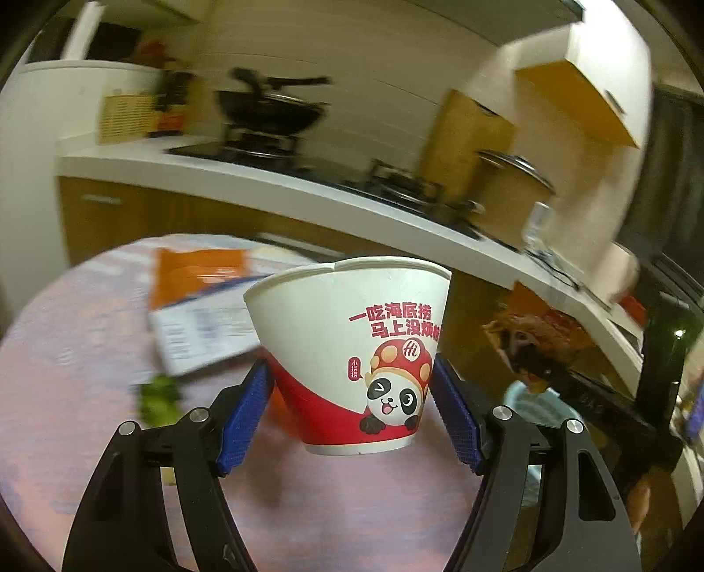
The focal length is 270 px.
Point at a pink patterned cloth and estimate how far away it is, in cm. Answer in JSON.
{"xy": [377, 513], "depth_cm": 16.2}
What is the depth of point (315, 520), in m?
0.146
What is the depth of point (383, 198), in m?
0.510
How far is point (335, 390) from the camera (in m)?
0.091
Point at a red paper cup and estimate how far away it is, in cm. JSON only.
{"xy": [348, 334], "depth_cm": 9.1}
